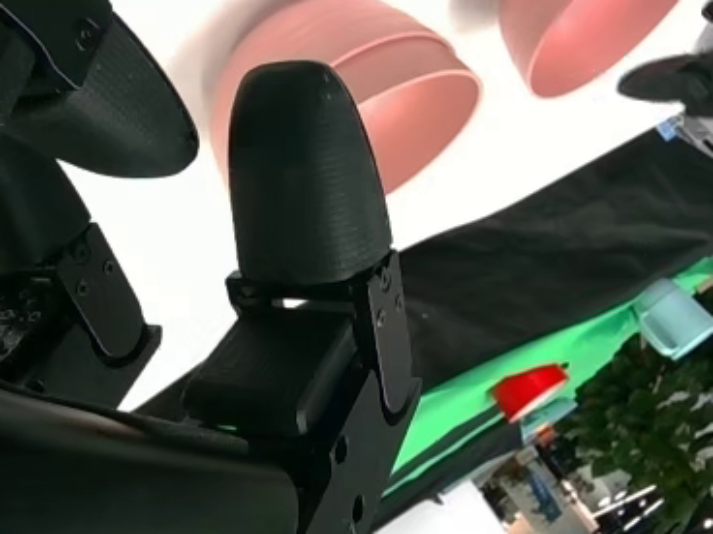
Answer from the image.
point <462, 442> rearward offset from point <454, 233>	0.181 m
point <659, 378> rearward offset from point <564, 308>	2.757 m
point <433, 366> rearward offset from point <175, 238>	0.477 m
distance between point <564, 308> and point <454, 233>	0.163 m
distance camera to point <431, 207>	0.631 m
